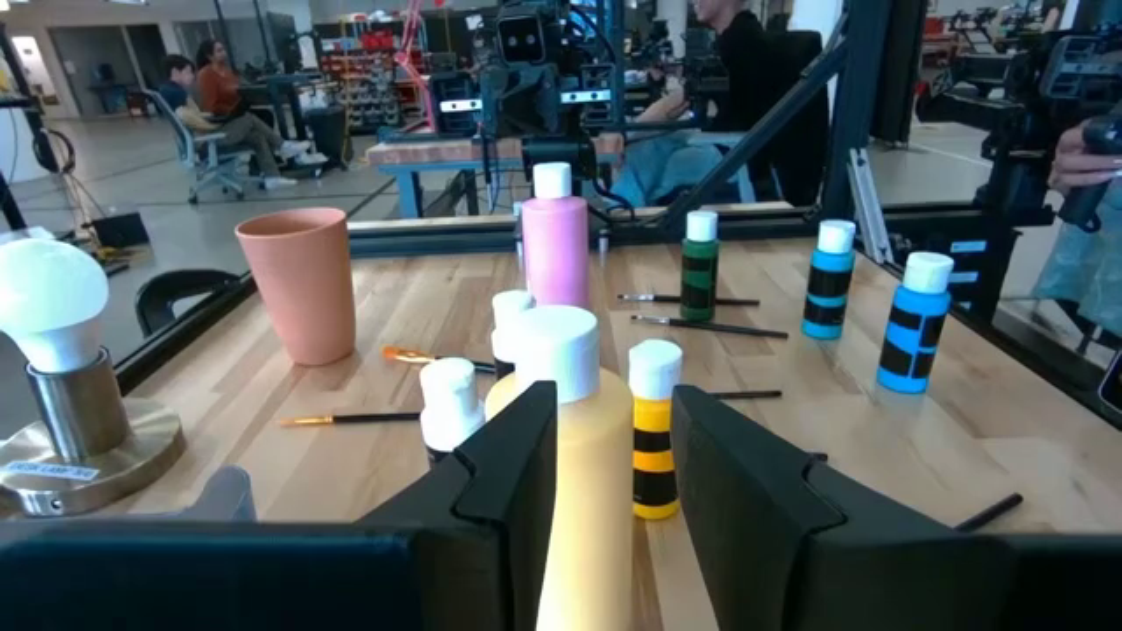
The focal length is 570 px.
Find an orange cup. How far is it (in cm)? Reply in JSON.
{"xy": [293, 239], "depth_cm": 43.3}
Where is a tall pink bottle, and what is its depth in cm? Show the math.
Location: (554, 212)
Edge pixels: (523, 235), (588, 235)
Apparent size = 588 − 523 = 65 px
True size ≈ 4.8 cm
Depth = focal length × true size ÷ apparent size = 570 × 4.8 ÷ 65 = 42.1 cm
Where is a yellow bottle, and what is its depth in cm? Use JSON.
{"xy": [656, 356], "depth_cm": 28.4}
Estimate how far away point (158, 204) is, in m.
4.63
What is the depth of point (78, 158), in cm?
454.6
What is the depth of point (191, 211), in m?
4.55
